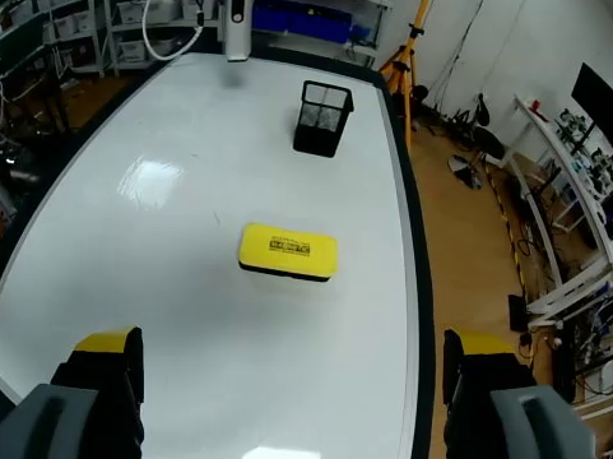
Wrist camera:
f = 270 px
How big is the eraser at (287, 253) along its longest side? 11.1 cm
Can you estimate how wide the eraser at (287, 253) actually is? 5.2 cm
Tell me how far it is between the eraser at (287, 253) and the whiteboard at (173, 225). 15.2 cm
